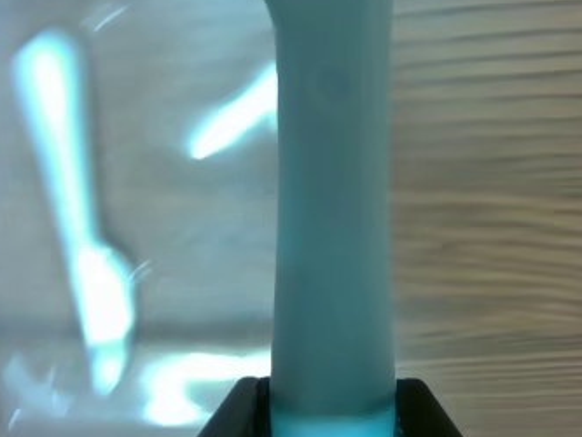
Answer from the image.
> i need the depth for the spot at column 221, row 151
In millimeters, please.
Looks like 264 millimeters.
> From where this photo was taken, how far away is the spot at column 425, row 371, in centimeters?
Its depth is about 29.1 centimeters.
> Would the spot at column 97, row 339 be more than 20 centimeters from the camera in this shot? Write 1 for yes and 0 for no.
1
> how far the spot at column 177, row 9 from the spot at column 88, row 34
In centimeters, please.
That's roughly 4.1 centimeters.
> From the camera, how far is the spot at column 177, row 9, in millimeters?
Around 247 millimeters.
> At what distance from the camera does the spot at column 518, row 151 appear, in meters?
Maybe 0.253 meters.
